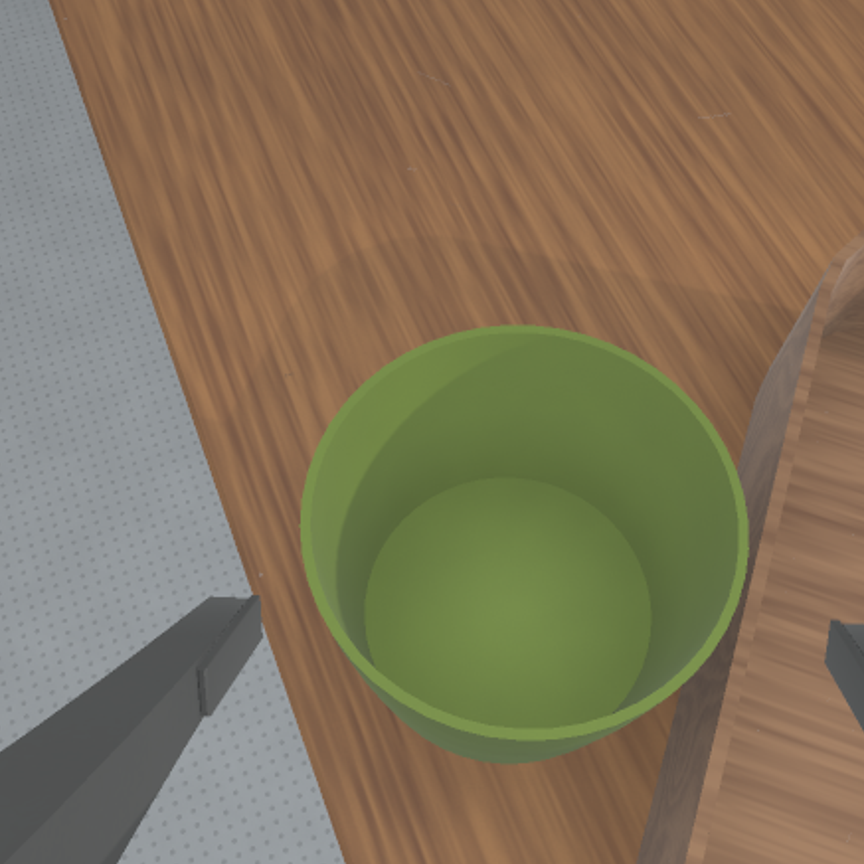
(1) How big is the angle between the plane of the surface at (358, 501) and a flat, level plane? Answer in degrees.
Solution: 85
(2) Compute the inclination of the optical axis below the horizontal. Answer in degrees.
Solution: 62
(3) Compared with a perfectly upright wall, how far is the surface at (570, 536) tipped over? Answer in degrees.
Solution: 90
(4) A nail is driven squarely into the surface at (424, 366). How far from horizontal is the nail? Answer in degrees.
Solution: 3
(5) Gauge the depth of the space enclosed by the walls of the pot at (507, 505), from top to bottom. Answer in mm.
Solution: 71
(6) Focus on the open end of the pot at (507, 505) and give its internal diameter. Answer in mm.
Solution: 96
